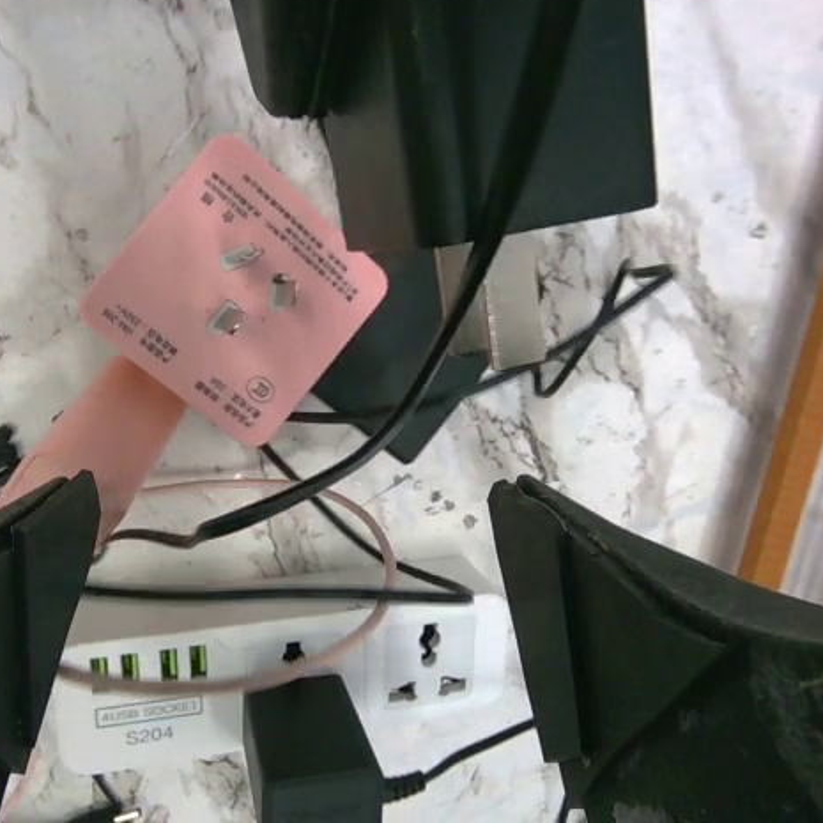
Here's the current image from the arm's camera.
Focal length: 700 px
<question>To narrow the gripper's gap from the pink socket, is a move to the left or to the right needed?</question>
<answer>Left</answer>
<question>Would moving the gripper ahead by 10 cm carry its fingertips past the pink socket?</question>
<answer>Yes</answer>
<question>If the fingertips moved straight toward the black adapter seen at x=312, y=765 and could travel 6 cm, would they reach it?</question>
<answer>No</answer>
